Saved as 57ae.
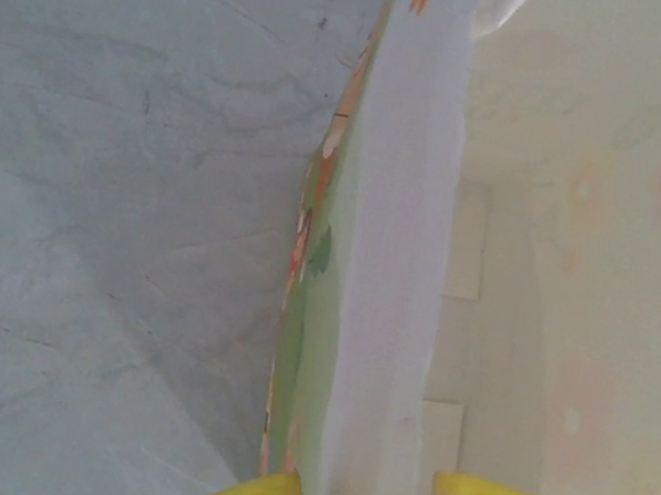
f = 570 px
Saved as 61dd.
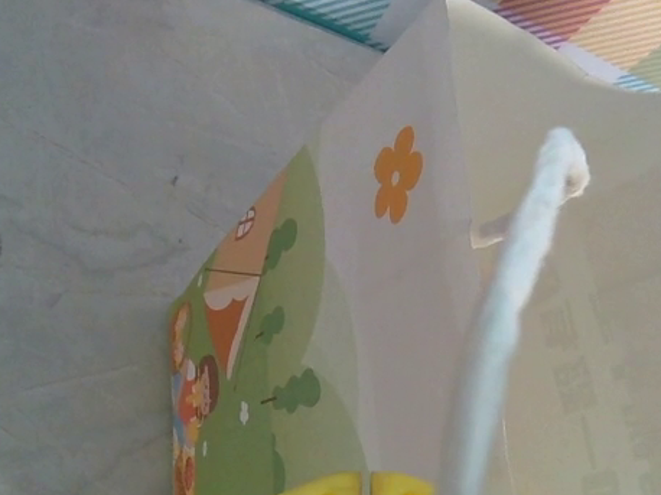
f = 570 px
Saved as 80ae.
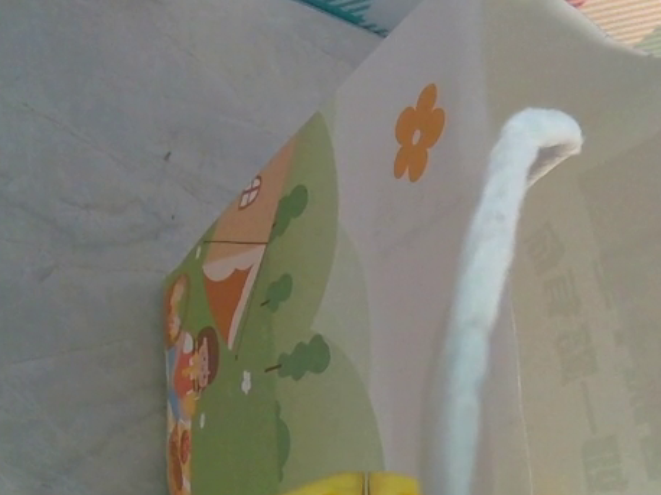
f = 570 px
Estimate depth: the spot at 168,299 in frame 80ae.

Estimated at 32.5 cm.

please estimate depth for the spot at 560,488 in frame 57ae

Roughly 25.3 cm from the viewpoint.

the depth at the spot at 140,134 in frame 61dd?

About 39.9 cm.

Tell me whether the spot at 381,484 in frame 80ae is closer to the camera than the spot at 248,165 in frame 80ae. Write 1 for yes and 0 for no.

1

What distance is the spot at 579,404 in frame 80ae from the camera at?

22.7 cm or so.

